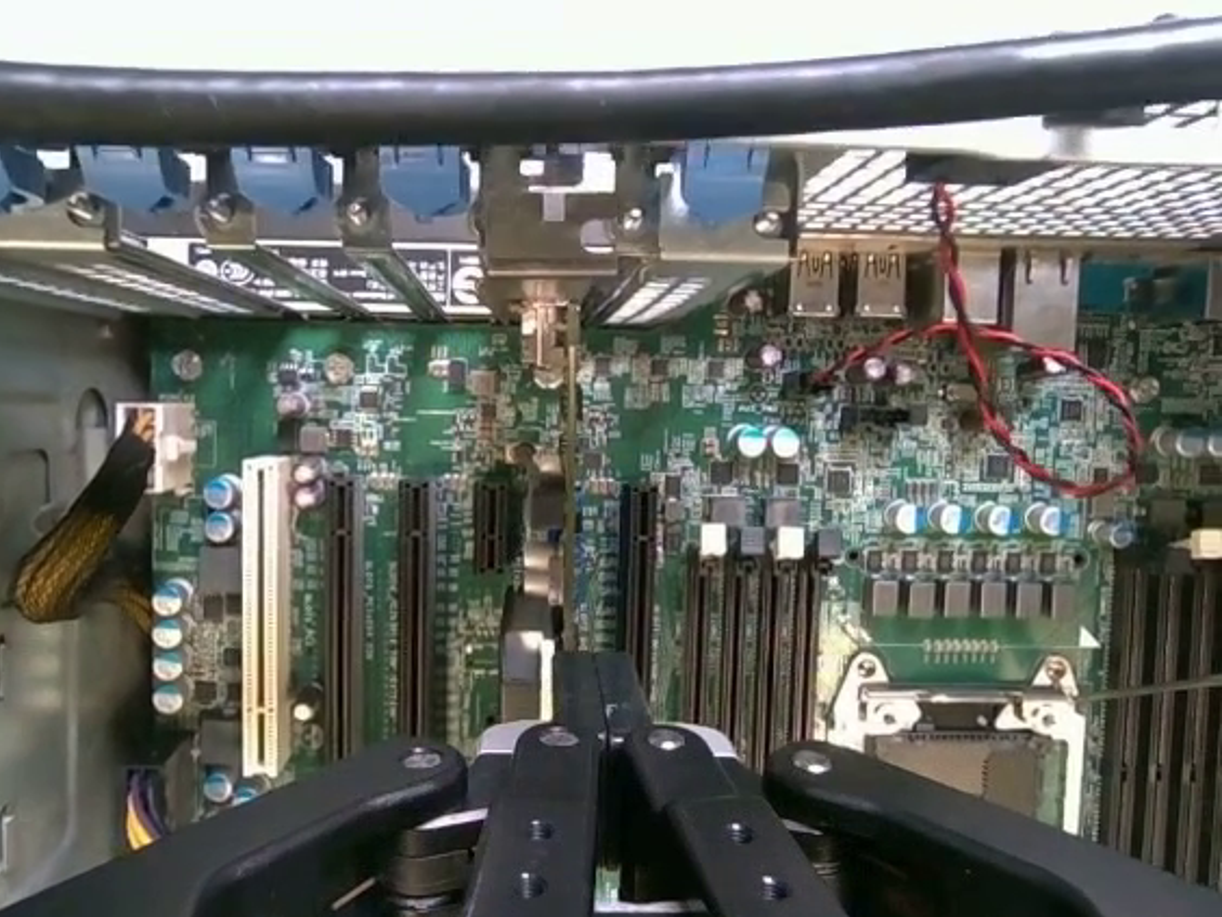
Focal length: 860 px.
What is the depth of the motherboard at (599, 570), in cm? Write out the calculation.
Actual span ≈ 28.6 cm
Endpoints: (154, 570), (1197, 570)
Span in the image = 1197 - 154 = 1043 px
Depth = focal length * actual span / span in the image = 860 * 28.6 / 1043 = 23.6 cm
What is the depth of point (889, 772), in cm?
10.4
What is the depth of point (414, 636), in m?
0.235
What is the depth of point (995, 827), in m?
0.090
